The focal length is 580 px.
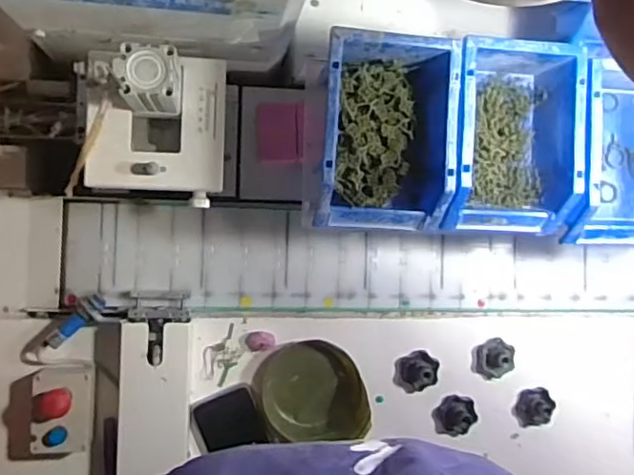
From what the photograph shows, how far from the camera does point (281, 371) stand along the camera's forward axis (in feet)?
2.22

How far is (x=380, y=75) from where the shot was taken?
562 millimetres

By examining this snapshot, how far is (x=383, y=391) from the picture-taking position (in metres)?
0.70

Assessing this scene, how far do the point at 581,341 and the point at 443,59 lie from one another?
42.0cm

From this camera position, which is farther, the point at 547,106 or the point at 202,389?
the point at 202,389

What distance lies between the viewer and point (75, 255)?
0.65m

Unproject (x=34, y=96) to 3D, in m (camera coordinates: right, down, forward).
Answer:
(-0.306, -0.153, 0.622)

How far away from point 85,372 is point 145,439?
96mm

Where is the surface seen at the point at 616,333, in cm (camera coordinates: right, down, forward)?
(37.5, 12.0, 73.6)

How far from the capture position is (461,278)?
703 millimetres

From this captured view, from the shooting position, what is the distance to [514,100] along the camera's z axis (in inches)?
23.10

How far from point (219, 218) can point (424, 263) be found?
248 mm

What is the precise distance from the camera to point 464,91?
51.9 centimetres

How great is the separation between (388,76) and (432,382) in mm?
357

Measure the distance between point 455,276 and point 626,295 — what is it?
0.733 ft

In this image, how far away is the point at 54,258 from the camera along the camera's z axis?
646 mm

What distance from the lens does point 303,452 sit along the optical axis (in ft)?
1.20

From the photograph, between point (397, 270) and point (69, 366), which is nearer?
point (69, 366)

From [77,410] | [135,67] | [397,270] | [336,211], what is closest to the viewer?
[135,67]

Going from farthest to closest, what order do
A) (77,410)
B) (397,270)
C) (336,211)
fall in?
(397,270)
(77,410)
(336,211)

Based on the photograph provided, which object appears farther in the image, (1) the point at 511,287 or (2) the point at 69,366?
(1) the point at 511,287

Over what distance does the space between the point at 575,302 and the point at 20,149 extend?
0.68 meters

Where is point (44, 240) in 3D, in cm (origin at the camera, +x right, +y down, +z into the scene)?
(-30.3, 0.3, 64.5)
